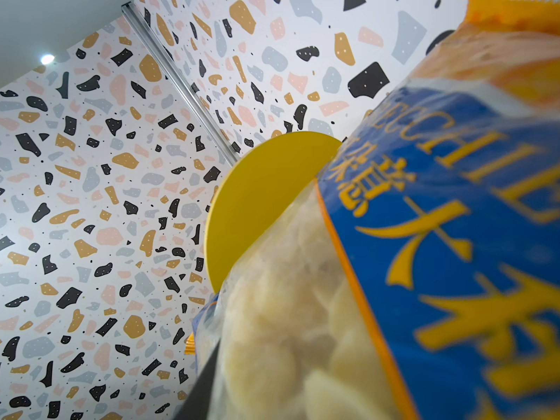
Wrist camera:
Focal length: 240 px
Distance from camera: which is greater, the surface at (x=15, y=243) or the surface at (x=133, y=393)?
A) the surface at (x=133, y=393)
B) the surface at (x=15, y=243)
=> A
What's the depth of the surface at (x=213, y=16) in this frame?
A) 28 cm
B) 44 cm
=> B
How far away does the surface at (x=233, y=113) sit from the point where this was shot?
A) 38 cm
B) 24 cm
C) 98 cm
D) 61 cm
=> D
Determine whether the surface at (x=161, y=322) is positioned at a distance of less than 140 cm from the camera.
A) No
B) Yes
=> B
